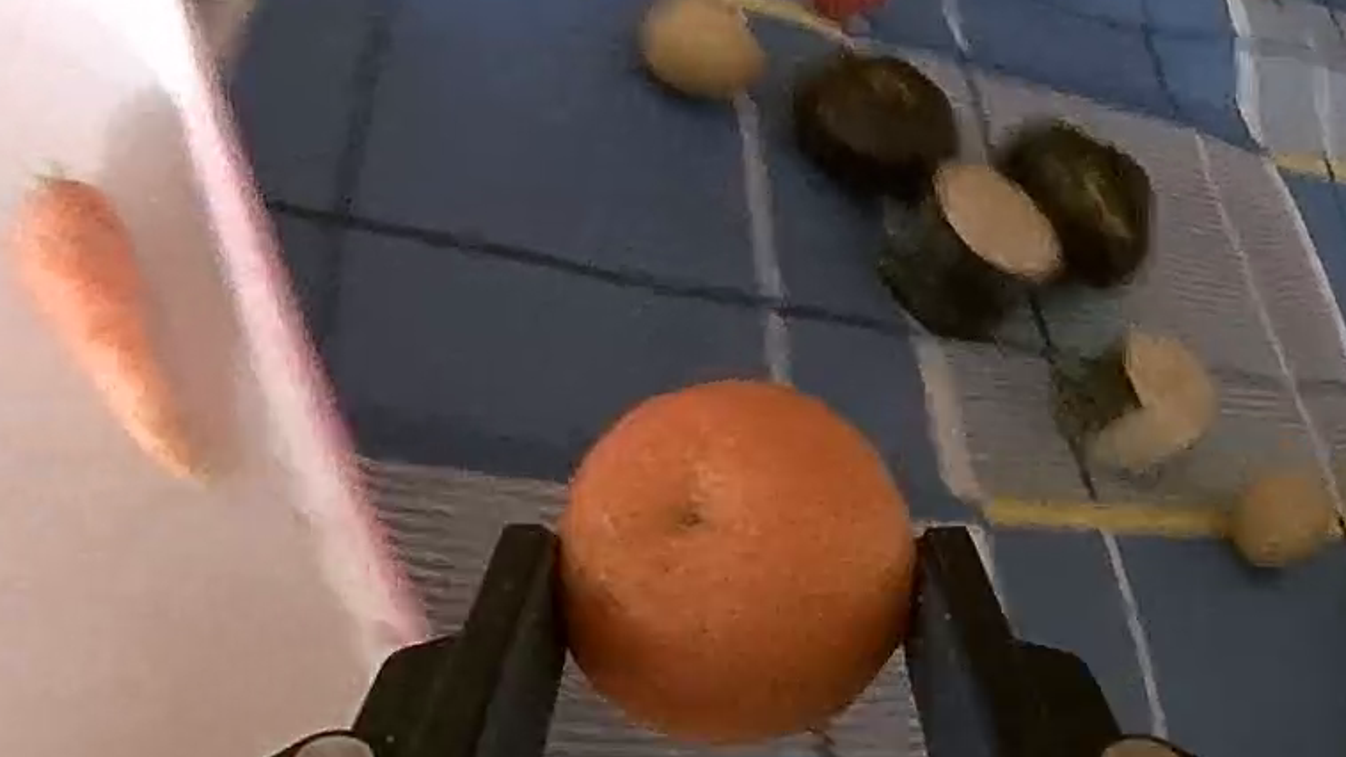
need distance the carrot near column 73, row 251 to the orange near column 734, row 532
I'd say 130 mm.
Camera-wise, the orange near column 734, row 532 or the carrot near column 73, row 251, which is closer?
Pretty sure it's the orange.
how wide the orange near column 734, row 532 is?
35 mm
